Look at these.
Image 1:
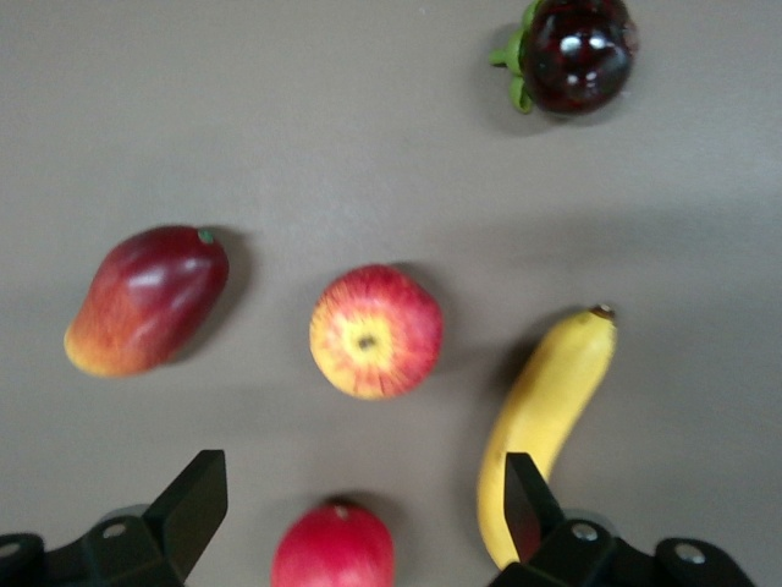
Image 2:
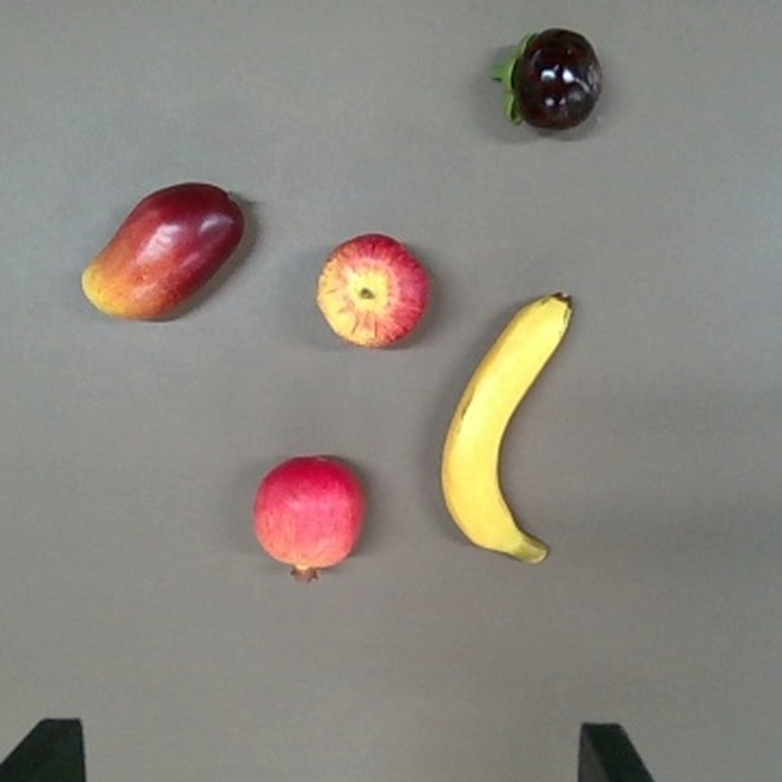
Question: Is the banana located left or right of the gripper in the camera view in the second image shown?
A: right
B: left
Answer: A: right

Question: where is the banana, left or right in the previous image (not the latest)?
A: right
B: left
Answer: A: right

